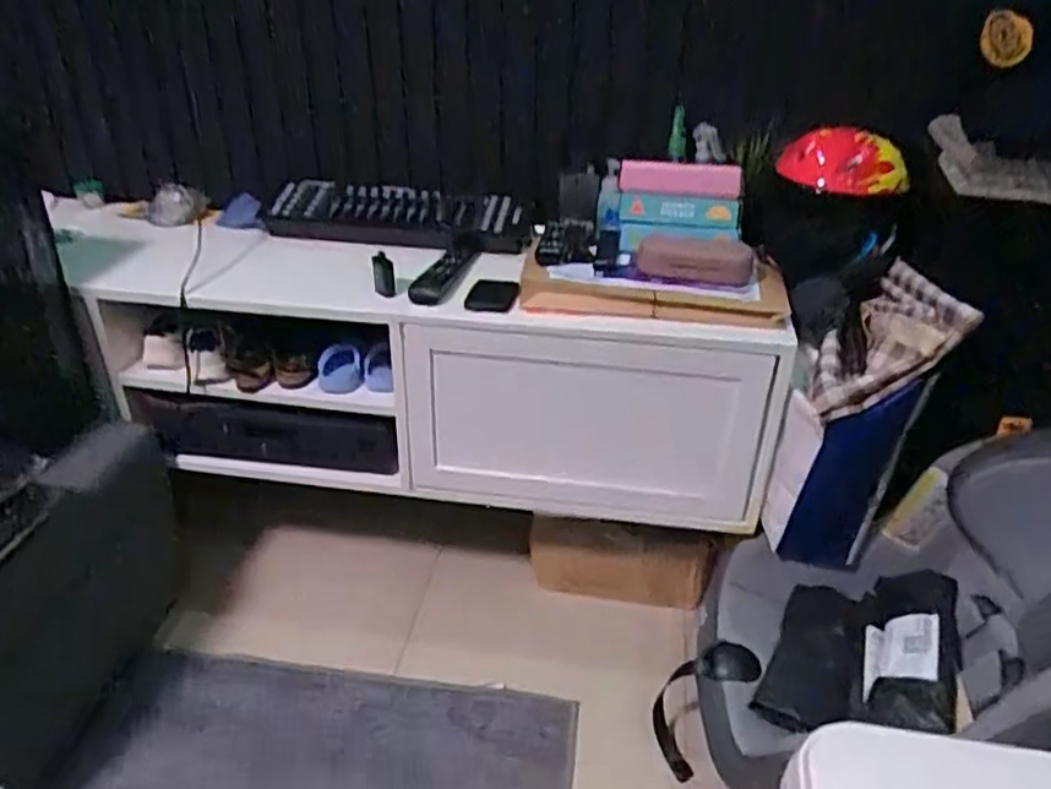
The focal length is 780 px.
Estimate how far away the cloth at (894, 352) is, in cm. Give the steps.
Edge pixels: (943, 290), (821, 420)
Actual size ≈ 24.9 cm
Size in pixels = √((943 − 821)² + (420 − 290)²) = 178 px
Depth = focal length × actual size / size in pixels = 780 × 24.9 / 178 = 109.1 cm
